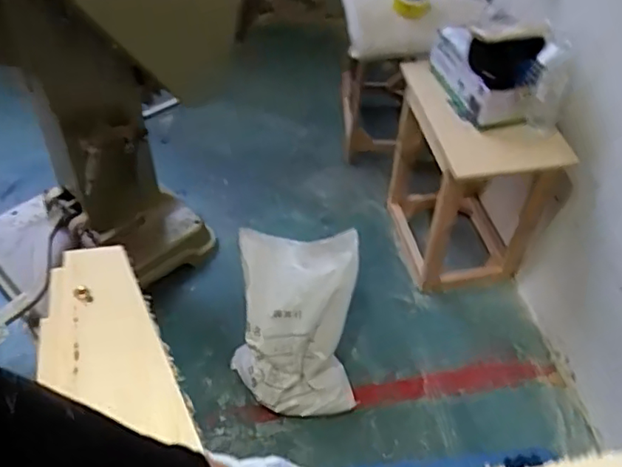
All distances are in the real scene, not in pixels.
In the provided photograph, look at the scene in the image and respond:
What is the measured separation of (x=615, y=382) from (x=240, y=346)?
2.978ft

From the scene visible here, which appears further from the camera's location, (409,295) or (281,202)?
(281,202)

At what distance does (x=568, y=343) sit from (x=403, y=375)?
44.6 centimetres

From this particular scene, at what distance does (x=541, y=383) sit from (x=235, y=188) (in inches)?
41.99

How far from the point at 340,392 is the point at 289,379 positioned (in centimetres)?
12.9

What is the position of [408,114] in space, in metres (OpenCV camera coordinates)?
(0.276, -0.339, 1.650)

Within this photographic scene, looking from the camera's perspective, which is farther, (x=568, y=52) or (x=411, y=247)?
(x=411, y=247)

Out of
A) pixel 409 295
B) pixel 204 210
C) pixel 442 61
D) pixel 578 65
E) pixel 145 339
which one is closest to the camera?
pixel 145 339

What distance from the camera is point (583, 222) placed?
148.2cm

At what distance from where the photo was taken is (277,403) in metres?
1.392

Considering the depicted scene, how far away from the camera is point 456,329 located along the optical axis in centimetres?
158.3

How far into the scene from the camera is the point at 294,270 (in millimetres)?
1411

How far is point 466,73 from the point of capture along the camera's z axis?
138.5cm

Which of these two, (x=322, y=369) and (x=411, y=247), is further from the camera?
(x=411, y=247)

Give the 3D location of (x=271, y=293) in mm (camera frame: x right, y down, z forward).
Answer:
(-96, 147, 1412)

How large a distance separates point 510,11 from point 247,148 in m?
0.900

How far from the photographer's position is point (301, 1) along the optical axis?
2.646 m

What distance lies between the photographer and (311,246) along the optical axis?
1.416 metres

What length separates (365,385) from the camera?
1.475m

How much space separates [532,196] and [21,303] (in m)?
1.306

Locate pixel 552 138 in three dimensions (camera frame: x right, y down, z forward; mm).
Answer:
(569, -223, 1364)

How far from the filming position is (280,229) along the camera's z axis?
1850 millimetres

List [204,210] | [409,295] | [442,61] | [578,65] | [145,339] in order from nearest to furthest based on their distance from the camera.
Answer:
1. [145,339]
2. [578,65]
3. [442,61]
4. [409,295]
5. [204,210]
